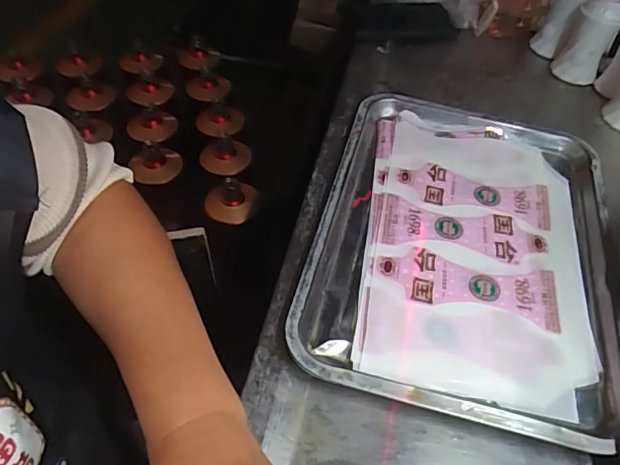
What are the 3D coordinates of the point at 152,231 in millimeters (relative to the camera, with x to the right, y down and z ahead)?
(-106, -1, 341)

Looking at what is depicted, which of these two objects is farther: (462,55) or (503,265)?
(462,55)

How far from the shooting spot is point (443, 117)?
1.808 ft

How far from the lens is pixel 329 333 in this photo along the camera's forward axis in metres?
0.374

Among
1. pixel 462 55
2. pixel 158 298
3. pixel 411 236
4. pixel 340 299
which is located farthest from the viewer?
pixel 462 55

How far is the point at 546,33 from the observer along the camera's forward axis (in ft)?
2.222

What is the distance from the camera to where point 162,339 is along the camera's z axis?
0.282m

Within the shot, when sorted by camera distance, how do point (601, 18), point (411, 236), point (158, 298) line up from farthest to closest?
point (601, 18)
point (411, 236)
point (158, 298)

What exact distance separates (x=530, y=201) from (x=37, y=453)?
448 mm

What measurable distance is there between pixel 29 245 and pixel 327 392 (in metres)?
0.218

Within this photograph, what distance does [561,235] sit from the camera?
454mm

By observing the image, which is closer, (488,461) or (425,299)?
(488,461)

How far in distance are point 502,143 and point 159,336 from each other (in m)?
0.417

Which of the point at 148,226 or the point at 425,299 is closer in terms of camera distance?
the point at 148,226

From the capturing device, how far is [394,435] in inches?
13.27

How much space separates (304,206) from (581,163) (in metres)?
0.302

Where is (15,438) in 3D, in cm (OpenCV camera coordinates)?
(-15.7, 11.0, 27.3)

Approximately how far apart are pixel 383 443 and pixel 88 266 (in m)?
0.224

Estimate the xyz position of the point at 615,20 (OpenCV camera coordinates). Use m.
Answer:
(0.373, -0.258, 0.592)

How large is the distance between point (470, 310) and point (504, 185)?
0.530ft

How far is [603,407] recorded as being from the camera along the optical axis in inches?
13.65

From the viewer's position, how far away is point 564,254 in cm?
43.8

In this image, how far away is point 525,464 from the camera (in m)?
0.331
